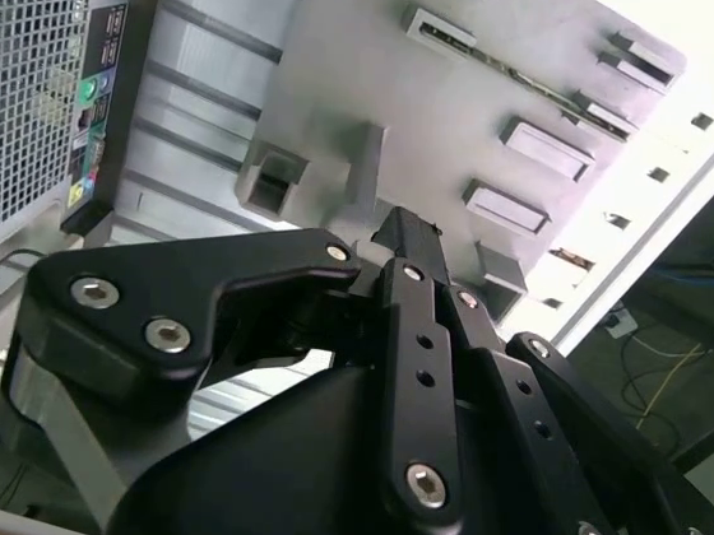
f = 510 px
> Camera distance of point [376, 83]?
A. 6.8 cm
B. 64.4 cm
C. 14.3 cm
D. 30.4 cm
D
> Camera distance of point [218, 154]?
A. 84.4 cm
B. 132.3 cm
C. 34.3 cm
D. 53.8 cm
C
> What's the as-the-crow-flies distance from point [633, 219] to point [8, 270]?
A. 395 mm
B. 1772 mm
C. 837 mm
A
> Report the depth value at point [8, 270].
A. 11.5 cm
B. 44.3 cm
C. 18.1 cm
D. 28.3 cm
D
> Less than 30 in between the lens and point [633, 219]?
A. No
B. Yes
B
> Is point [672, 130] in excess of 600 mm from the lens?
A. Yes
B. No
B
